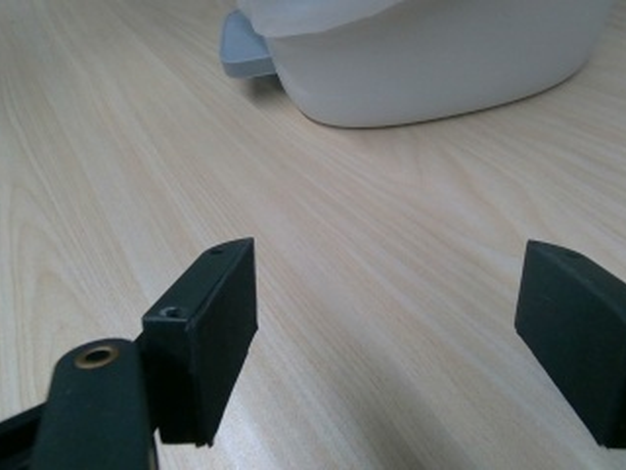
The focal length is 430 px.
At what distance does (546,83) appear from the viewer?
0.209m

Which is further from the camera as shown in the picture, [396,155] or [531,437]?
[396,155]

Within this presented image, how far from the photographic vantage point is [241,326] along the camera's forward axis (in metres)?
0.090

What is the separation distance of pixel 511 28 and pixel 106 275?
0.707 ft

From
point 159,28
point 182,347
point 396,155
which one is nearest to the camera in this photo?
point 182,347

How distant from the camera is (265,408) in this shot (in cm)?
15.0

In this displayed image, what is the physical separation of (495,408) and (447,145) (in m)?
0.126

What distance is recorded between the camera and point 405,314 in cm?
15.9

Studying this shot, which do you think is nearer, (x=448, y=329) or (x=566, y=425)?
(x=566, y=425)

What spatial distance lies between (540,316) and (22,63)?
0.433 meters

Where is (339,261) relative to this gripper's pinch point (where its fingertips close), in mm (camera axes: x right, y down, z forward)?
(-6, 5, 69)

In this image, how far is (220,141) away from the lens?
24.8 centimetres

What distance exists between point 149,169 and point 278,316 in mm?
129

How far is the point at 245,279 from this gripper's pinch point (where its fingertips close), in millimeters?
37

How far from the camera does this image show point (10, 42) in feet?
1.325

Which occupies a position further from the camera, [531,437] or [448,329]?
[448,329]

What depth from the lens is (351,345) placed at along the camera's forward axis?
156 mm

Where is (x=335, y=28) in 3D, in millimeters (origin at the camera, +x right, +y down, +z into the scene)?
(10, -86, 176)

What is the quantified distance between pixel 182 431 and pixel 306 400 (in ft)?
0.270

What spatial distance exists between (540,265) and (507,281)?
75 mm

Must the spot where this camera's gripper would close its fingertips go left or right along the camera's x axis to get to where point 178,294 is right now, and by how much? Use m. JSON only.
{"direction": "left", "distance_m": 0.041}

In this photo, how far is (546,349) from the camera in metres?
0.086

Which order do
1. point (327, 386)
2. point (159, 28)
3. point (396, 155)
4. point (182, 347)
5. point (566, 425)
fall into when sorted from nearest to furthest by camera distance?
point (182, 347) → point (566, 425) → point (327, 386) → point (396, 155) → point (159, 28)

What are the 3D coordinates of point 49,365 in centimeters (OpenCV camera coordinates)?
(-10.7, 5.3, 18.1)

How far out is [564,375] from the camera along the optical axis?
80 millimetres

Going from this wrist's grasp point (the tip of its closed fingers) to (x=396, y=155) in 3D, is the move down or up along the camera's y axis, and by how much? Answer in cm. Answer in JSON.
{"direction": "up", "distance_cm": 4.6}

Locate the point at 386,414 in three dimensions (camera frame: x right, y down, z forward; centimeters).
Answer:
(2.4, 5.9, 13.9)
